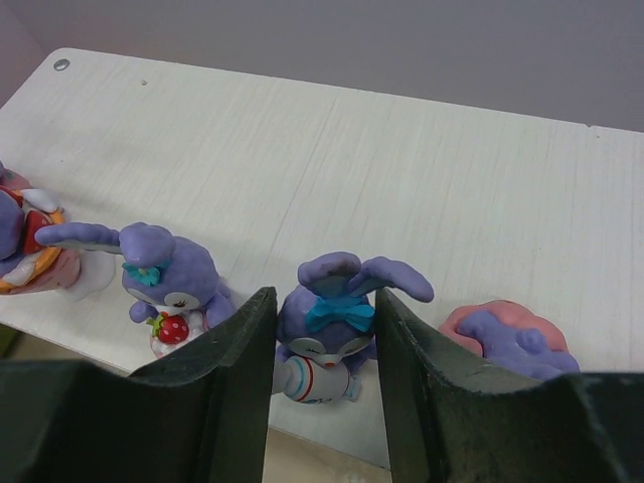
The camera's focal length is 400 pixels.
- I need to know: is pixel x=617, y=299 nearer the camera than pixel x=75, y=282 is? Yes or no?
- yes
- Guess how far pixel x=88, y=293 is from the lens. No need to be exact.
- 20 centimeters
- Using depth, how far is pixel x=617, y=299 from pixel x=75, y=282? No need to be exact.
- 26 centimeters
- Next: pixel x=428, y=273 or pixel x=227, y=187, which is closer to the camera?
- pixel x=428, y=273
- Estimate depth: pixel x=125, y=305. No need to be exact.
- 20 centimeters
